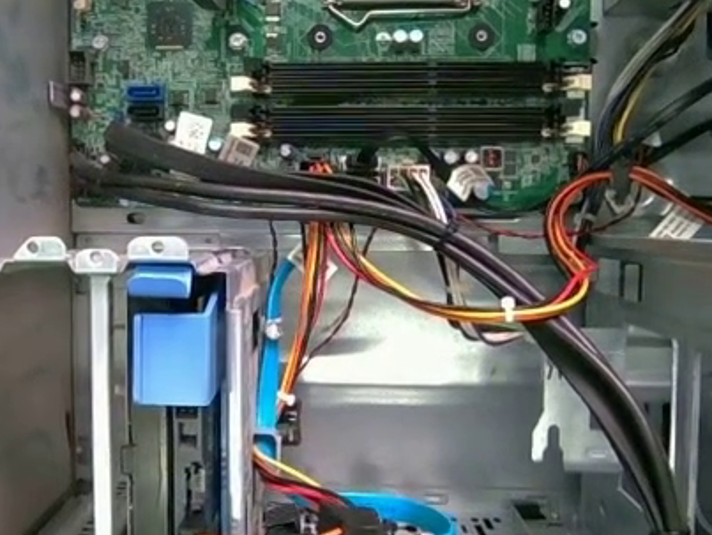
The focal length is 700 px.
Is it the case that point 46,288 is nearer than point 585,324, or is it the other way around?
point 46,288

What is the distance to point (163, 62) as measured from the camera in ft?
1.060

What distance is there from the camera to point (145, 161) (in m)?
0.262

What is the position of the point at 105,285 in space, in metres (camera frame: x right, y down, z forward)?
(-0.071, 0.005, 0.193)

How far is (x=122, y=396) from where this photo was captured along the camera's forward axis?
20.0 centimetres

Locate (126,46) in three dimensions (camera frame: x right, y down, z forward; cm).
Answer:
(-10.9, -10.5, 32.2)

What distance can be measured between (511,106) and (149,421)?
219 millimetres

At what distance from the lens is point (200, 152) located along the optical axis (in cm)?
25.8

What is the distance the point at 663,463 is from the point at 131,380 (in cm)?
16.5

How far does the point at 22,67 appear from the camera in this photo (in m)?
0.275

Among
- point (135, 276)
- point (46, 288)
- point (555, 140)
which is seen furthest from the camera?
point (555, 140)

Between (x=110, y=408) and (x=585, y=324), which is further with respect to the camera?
(x=585, y=324)

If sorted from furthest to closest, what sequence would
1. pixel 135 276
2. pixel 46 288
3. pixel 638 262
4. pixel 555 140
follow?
pixel 555 140 → pixel 46 288 → pixel 638 262 → pixel 135 276

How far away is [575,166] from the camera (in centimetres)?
32.8

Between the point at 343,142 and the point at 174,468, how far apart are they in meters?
0.177

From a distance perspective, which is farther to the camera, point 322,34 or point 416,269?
point 416,269

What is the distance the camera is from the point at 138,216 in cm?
34.3

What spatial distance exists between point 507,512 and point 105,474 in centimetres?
22.2

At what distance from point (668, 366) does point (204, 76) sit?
0.859ft

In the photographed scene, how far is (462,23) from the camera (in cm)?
32.9

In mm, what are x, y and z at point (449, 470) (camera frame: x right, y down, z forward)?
(46, 101, 356)

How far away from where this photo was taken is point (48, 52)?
0.301 metres
